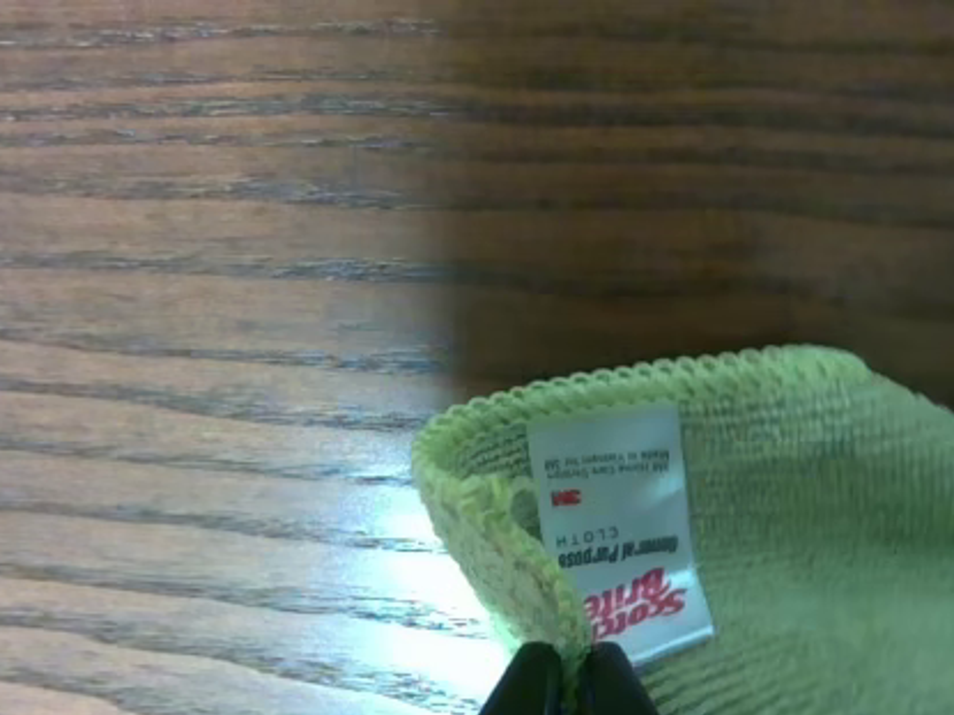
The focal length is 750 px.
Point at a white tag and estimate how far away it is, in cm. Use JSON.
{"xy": [601, 456], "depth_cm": 10.2}
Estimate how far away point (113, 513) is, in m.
0.119
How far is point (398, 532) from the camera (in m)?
0.115
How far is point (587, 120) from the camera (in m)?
0.095
